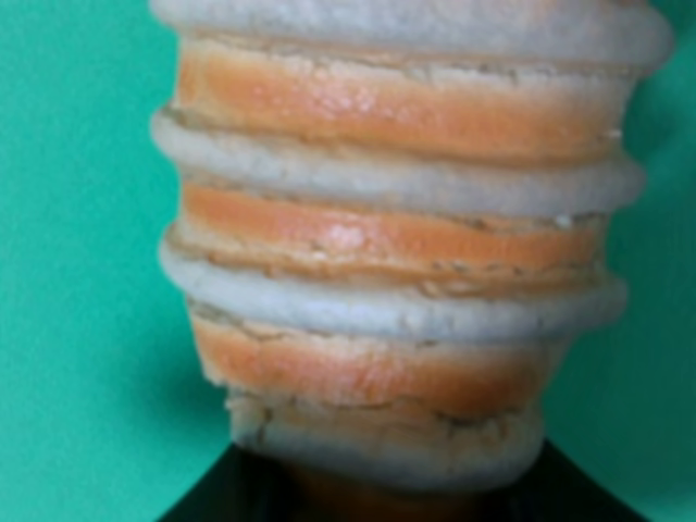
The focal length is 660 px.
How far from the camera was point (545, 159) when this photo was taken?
7.6cm

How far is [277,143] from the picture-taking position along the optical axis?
75mm

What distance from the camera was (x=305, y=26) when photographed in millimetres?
70

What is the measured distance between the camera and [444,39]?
6.9 centimetres

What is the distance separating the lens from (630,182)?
81 millimetres

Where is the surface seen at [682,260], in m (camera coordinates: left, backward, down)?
(-0.058, -0.116, 0.001)

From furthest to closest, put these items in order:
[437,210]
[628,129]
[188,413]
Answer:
[188,413], [628,129], [437,210]

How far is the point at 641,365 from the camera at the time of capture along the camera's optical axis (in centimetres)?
12.3

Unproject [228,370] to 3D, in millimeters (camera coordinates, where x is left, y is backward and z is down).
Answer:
(15, -84, 14)

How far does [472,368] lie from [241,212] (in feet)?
0.108

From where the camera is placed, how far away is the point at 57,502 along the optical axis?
0.459ft

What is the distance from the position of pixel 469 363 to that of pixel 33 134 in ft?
0.275

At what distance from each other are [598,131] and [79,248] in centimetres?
8.9

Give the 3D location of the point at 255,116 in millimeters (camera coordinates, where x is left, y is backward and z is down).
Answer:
(11, -76, -16)

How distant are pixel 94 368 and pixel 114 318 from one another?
12 mm

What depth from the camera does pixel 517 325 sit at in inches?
3.01

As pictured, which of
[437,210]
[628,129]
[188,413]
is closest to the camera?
[437,210]

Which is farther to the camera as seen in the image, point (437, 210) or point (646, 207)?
point (646, 207)

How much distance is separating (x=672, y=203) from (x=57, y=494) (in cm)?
13.2

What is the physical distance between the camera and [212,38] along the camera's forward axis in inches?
3.03

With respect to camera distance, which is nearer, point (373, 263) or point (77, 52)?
point (373, 263)

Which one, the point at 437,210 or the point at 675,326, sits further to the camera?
the point at 675,326
